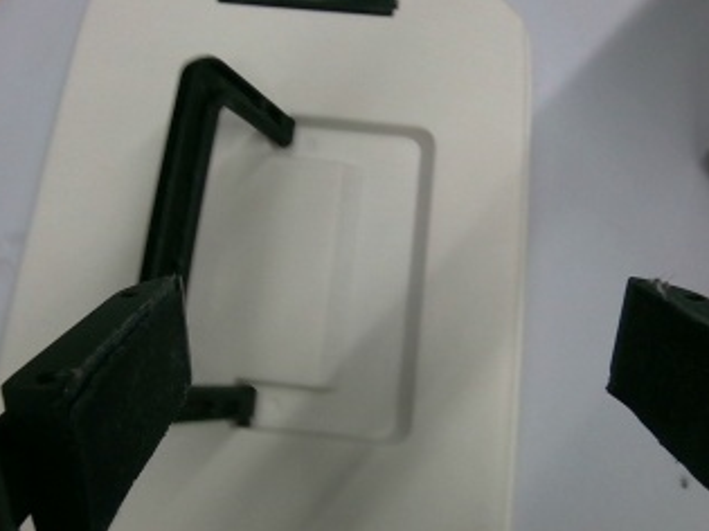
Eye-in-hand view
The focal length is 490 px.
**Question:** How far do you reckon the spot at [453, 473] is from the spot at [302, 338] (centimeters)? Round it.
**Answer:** I get 7 cm.

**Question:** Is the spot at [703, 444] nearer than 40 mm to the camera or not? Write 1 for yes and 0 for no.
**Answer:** 0

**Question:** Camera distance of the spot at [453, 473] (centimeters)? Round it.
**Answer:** I'd estimate 16 cm.

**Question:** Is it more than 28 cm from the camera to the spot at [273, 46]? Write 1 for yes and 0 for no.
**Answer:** 0

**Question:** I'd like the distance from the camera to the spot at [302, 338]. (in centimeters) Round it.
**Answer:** Its depth is about 16 cm.

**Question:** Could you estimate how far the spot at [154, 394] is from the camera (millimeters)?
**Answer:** Around 81 mm.

